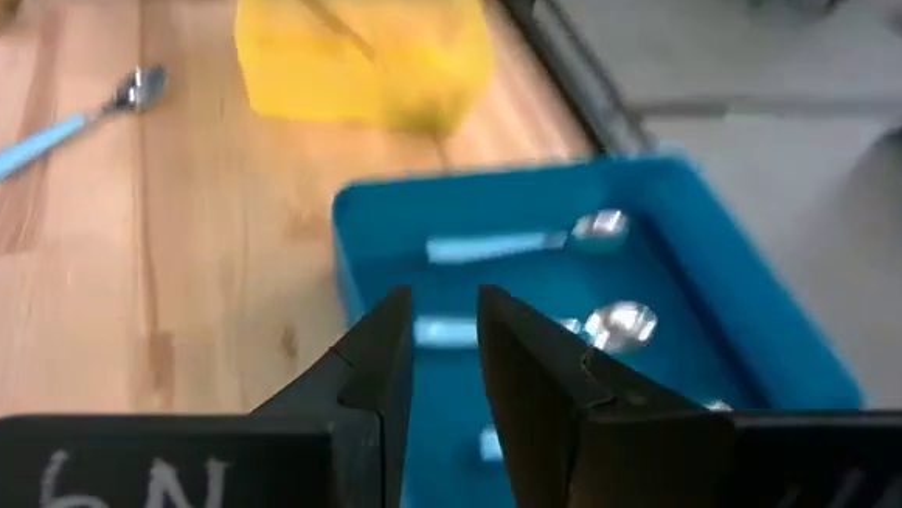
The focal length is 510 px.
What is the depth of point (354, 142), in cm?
38.6
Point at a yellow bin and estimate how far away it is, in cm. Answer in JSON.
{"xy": [368, 75], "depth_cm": 35.9}
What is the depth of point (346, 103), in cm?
37.7
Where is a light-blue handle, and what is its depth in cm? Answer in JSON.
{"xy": [447, 250], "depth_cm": 33.1}
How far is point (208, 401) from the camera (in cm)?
26.1
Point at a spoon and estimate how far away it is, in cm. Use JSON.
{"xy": [600, 230], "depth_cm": 36.1}
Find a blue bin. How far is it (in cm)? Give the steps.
Pixel: (738, 350)
Opposite edges: (336, 200), (795, 303)
Apparent size = √((795 - 336)² + (303 - 200)²) = 470 px
Physical size ≈ 27.6 cm
Distance from the camera = focal length × physical size / apparent size = 510 × 27.6 / 470 = 29.9 cm
